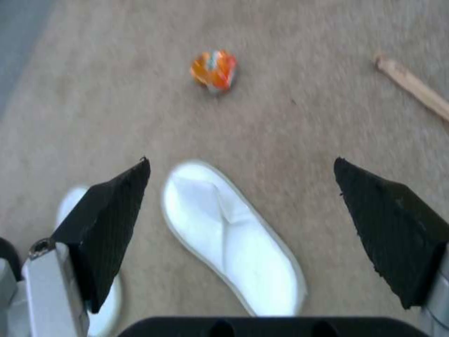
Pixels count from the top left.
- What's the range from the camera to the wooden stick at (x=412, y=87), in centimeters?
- 31.8 cm
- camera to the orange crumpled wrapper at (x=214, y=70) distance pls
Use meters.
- 0.443 m
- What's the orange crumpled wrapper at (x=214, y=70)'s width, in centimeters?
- 8.9 cm
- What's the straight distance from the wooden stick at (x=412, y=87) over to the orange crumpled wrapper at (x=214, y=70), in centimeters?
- 31.9 cm
